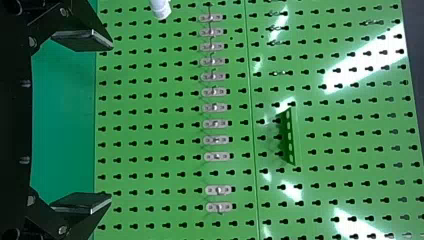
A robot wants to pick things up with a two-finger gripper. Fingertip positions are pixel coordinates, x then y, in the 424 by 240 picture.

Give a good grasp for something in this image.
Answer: [[280, 136], [304, 136]]

